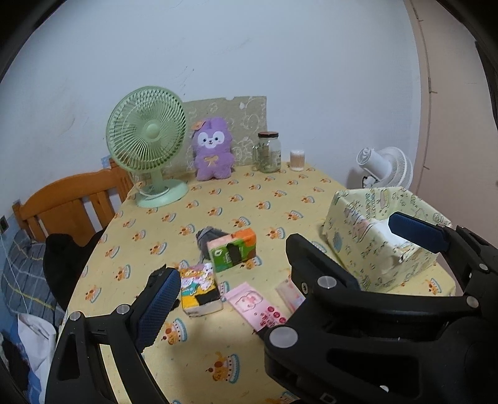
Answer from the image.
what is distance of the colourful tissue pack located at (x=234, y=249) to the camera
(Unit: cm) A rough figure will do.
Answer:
The depth is 28 cm.
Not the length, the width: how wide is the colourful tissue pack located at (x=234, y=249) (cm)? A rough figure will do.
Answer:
It's about 7 cm across.
